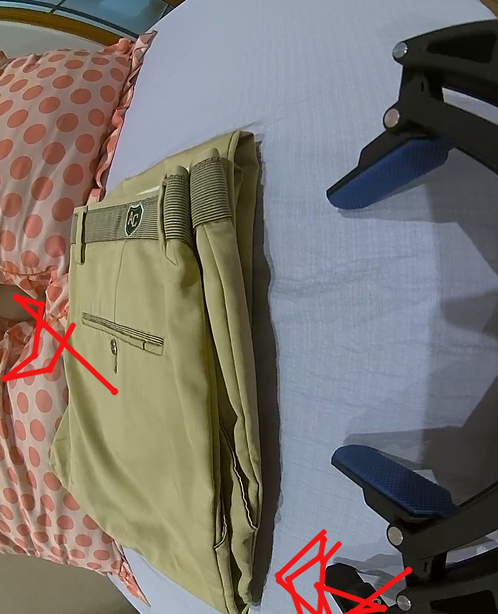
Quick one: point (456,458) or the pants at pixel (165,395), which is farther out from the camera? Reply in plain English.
Of the pants at pixel (165,395) and point (456,458), the one sitting further away is the pants at pixel (165,395).
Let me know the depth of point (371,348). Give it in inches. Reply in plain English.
The picture puts point (371,348) at a depth of 4.1 inches.
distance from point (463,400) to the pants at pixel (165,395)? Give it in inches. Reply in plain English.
The estimated distance from the pants at pixel (165,395) to point (463,400) is 5.6 inches.
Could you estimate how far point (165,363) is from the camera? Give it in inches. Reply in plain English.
The estimated depth of point (165,363) from the camera is 5.7 inches.
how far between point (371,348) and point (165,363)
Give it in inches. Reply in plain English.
The Euclidean distance from point (371,348) to point (165,363) measures 4.0 inches.
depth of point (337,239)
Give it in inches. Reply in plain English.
Along the camera's viewing axis, point (337,239) is 4.5 inches out.
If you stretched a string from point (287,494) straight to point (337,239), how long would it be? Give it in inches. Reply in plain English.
The straight-line distance between point (287,494) and point (337,239) is 4.9 inches.
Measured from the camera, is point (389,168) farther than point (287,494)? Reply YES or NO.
NO
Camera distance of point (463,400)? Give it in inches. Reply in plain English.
Point (463,400) has a depth from the camera of 3.1 inches.
